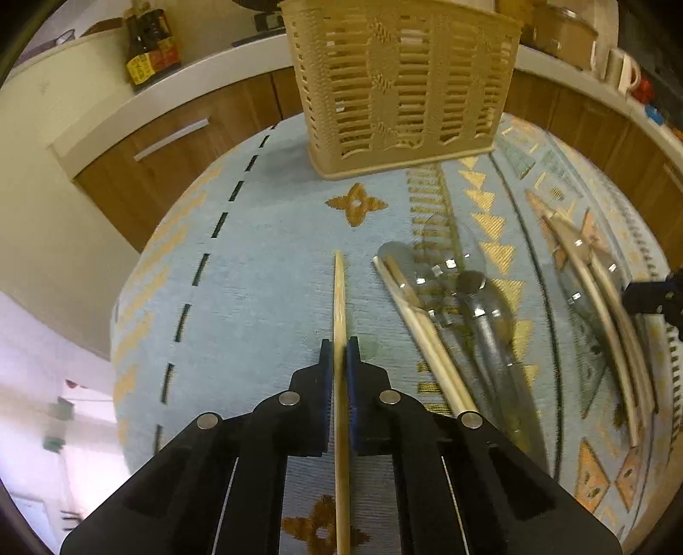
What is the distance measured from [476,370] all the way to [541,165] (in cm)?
24.4

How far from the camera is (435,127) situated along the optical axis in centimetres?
17.5

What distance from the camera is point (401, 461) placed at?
5.2cm

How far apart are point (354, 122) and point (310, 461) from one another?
20.9cm

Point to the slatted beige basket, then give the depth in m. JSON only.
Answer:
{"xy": [401, 86], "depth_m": 0.139}

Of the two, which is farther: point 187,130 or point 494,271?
point 187,130

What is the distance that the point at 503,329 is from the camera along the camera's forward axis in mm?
128

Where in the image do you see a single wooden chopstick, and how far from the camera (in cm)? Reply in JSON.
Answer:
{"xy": [340, 299], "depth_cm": 14.4}

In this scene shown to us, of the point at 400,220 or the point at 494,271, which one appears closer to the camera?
the point at 494,271

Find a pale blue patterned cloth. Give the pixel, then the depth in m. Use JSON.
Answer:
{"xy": [265, 273], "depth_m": 0.160}

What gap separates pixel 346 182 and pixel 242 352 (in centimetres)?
14.6

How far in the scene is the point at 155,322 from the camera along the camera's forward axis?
14.9cm

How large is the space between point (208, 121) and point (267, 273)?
12.07 inches

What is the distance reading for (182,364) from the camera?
0.133m

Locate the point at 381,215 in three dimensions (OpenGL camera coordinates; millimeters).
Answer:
(28, 46, -176)

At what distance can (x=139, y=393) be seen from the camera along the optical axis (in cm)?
12.4

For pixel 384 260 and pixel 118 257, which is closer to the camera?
pixel 384 260

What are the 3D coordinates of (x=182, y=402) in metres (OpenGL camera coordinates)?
(-0.093, -0.070, -0.121)

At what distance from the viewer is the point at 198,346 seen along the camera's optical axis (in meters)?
0.138

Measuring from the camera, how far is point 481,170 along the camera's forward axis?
19.7 centimetres
